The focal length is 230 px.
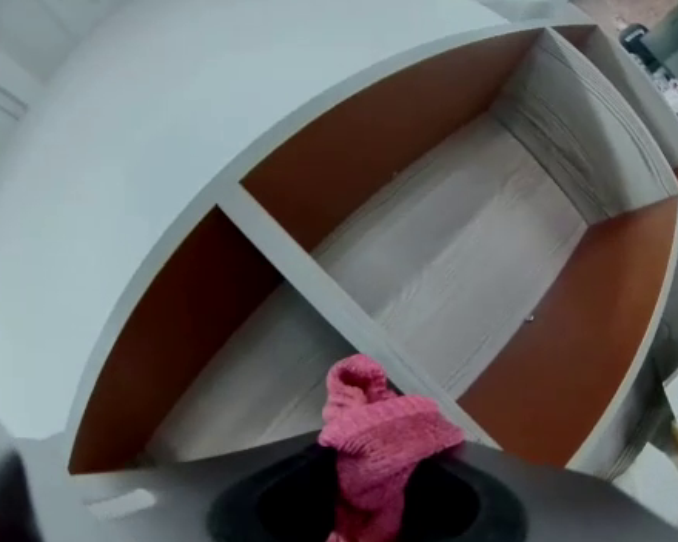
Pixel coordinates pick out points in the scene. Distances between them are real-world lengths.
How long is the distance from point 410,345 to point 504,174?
22.4 centimetres

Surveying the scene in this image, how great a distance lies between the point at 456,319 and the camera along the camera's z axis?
0.657ft

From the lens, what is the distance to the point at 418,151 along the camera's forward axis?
219mm

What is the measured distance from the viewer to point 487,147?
234mm

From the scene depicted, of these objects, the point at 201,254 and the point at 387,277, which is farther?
the point at 387,277

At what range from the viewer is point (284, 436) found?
7.65 inches

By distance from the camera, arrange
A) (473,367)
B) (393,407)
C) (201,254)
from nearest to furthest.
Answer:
(393,407)
(201,254)
(473,367)

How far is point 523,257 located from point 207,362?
35.0 cm

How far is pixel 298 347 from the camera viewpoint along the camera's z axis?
8.27 inches

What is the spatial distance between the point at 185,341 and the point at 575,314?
0.315 m

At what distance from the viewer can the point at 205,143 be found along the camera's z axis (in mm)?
262

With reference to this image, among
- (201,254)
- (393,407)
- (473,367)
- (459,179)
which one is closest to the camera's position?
(393,407)

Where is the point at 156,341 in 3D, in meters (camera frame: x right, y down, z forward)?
(-0.114, 0.038, 0.123)

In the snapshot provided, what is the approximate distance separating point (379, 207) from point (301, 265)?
6.32 inches

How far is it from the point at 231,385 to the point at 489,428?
23.6cm

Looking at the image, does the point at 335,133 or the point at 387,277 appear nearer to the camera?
the point at 335,133

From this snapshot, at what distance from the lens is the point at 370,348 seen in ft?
0.267

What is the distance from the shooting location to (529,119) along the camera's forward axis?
0.200 m

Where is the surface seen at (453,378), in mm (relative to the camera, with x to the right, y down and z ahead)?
(109, 101, 189)

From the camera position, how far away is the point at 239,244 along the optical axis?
12.8 centimetres

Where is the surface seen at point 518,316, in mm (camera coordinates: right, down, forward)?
(184, 41, 195)

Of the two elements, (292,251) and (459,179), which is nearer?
(292,251)

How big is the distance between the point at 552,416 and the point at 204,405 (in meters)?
0.309
